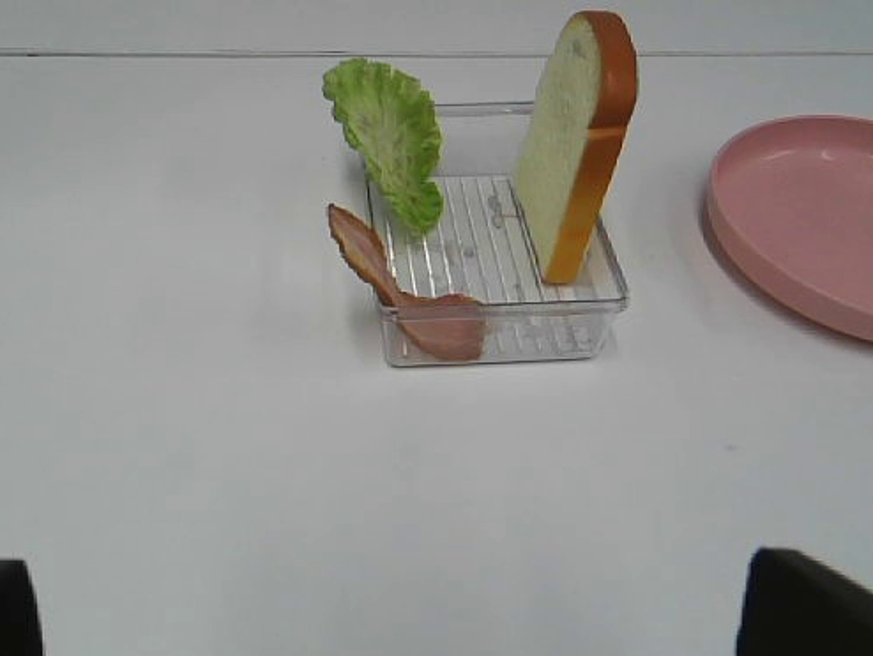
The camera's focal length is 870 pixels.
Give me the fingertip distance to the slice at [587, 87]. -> 400 millimetres
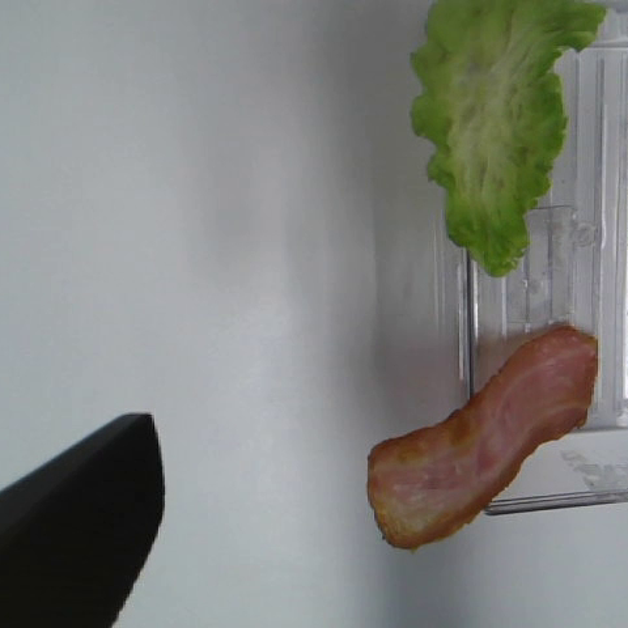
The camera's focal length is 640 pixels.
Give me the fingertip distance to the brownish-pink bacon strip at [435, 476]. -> 112 millimetres
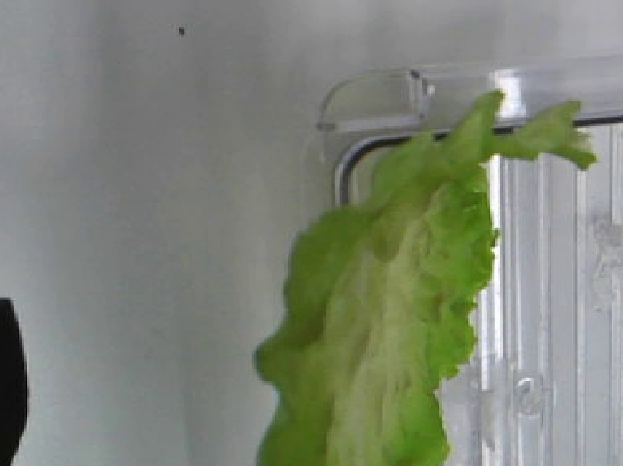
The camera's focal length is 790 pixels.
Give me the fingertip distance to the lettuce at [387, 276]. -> 34 millimetres
